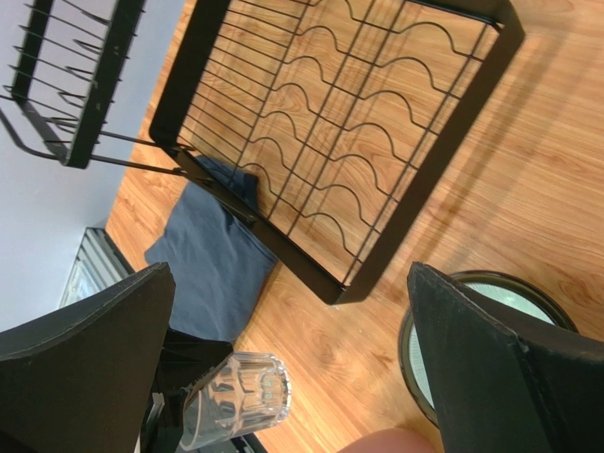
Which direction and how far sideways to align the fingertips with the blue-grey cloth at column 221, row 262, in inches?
Left by 3 inches.
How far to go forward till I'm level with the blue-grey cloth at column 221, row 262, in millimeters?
210 millimeters.
